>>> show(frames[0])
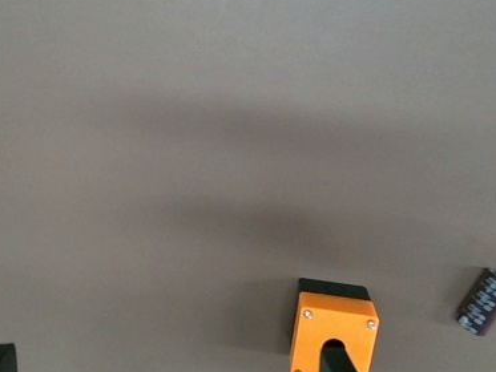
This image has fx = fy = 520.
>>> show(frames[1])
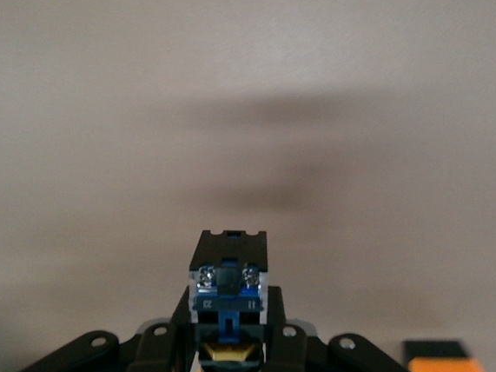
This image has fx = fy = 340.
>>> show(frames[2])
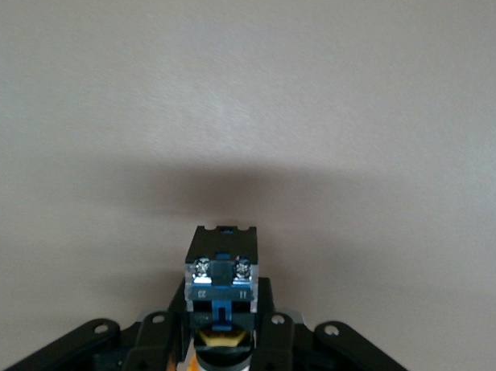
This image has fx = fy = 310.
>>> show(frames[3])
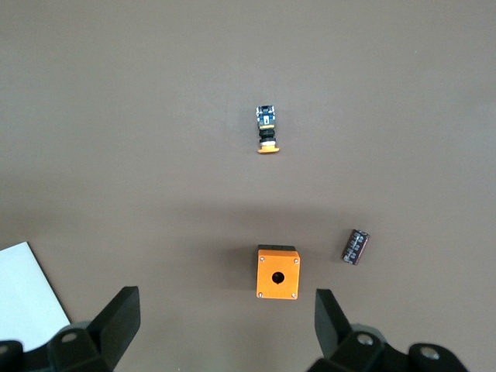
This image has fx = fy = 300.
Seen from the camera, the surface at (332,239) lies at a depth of 574 mm.
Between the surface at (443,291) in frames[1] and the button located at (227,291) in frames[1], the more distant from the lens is the surface at (443,291) in frames[1].
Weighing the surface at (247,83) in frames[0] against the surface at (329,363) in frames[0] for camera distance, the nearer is the surface at (329,363) in frames[0].
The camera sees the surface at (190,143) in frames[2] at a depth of 181 mm.
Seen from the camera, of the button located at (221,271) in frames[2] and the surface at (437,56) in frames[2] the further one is the surface at (437,56) in frames[2].
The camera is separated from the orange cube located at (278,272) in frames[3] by 528 mm.
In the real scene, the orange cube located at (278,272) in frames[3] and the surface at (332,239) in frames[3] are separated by 128 mm, point to point.
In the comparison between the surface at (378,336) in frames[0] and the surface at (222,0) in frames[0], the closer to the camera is the surface at (222,0) in frames[0].
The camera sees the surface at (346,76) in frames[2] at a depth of 180 mm.
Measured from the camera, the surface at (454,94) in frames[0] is 487 mm away.
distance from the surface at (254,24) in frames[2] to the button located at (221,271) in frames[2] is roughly 137 mm
